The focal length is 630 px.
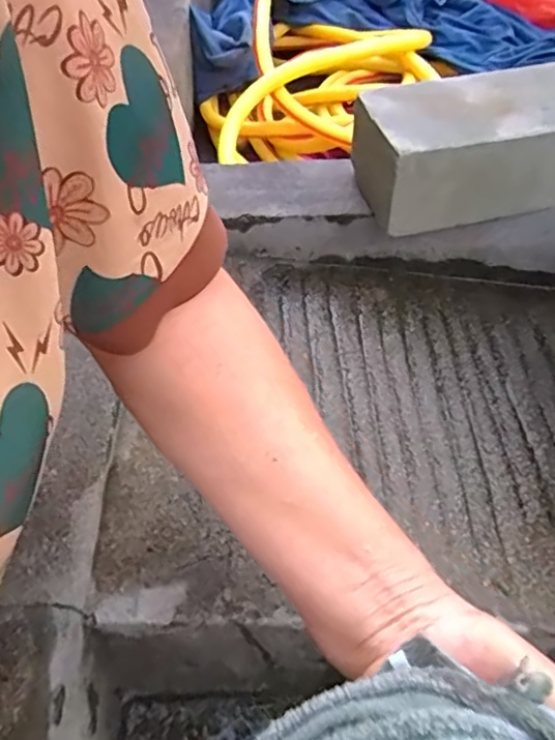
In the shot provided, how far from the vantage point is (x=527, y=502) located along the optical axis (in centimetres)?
43.3

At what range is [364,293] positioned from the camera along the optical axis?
0.54 m

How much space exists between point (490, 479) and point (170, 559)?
218 millimetres

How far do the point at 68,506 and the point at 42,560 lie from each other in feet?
0.10

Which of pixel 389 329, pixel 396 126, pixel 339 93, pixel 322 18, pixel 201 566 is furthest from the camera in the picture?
pixel 322 18

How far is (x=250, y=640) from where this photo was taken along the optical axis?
1.232 ft

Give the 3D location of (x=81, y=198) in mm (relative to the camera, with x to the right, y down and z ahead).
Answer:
(-70, -61, 221)

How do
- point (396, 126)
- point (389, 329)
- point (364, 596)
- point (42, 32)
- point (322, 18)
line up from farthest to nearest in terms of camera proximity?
point (322, 18) → point (389, 329) → point (396, 126) → point (364, 596) → point (42, 32)

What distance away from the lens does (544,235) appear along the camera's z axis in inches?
21.02

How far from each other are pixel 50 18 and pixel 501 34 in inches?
38.09

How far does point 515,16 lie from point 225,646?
3.258 ft

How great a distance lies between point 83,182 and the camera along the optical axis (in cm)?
21.7

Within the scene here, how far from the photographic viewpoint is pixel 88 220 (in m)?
0.23

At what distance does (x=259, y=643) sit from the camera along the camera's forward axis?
37.8cm

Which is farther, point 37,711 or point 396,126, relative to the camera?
point 396,126

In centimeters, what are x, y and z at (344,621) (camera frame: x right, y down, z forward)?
(2.9, 10.5, 28.2)

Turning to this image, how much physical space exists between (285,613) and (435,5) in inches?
39.49

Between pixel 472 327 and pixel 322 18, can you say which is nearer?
pixel 472 327

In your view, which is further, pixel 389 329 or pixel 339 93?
pixel 339 93

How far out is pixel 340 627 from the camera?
0.28 meters

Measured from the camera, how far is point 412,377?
487 mm

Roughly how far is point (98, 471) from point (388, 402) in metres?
0.21

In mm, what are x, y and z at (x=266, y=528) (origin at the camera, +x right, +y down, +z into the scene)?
(-5, 69, 293)
